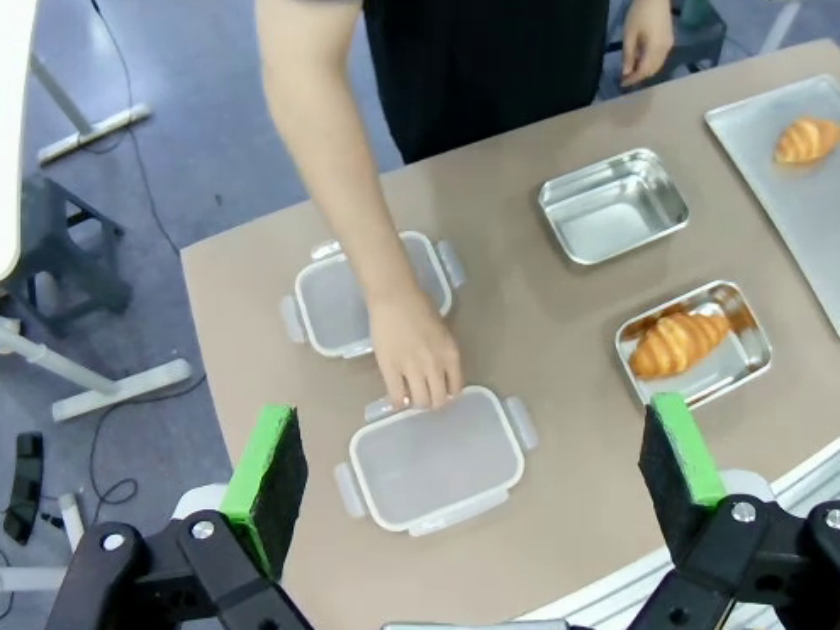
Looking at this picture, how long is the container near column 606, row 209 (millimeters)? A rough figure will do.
177 mm.
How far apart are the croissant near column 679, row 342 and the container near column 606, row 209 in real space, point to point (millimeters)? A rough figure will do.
221 mm.
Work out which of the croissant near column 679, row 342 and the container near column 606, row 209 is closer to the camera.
The croissant.
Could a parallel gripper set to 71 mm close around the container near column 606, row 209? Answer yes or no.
No.
